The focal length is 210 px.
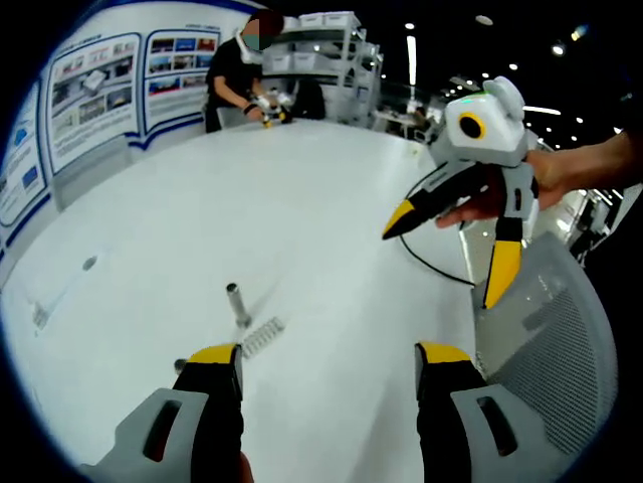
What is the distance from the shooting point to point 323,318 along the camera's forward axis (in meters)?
0.216

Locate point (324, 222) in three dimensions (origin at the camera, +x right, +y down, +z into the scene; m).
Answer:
(-0.002, -0.038, 0.351)

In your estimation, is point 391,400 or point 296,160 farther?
point 296,160

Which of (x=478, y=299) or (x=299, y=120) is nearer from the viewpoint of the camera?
(x=478, y=299)

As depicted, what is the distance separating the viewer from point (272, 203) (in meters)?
0.383

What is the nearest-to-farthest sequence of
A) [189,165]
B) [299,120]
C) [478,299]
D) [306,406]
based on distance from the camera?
1. [306,406]
2. [478,299]
3. [189,165]
4. [299,120]

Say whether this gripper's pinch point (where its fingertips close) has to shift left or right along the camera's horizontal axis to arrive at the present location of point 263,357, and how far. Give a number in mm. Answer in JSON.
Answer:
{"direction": "left", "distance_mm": 61}

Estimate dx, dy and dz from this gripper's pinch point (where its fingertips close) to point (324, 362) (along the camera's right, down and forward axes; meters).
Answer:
(-0.005, 0.050, 0.062)

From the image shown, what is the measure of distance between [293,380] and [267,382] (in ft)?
0.077

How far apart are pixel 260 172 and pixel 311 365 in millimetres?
464

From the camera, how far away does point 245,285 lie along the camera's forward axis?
0.775 feet

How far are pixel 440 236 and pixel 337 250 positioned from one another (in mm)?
213

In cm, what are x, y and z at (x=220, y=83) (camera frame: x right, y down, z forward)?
(-61.0, -94.6, 85.5)

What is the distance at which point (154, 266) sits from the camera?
23.1cm

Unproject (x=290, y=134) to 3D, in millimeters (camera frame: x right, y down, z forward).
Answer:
(-165, -531, 907)

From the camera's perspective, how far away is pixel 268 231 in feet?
1.043

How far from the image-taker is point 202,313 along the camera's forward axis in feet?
0.645

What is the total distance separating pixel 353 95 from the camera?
2.240m

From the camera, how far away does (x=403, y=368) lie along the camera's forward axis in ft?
0.577

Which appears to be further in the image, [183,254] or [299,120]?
[299,120]

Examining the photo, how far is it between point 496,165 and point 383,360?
21.6 centimetres

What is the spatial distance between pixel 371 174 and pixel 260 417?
0.586 m

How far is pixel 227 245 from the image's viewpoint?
28.4 centimetres

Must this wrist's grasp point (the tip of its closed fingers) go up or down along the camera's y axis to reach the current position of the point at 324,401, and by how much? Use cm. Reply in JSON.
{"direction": "down", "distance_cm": 7.5}

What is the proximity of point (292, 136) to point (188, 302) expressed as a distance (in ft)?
2.876

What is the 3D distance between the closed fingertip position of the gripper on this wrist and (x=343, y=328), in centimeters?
9.8

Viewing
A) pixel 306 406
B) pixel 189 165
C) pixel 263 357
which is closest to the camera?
pixel 306 406
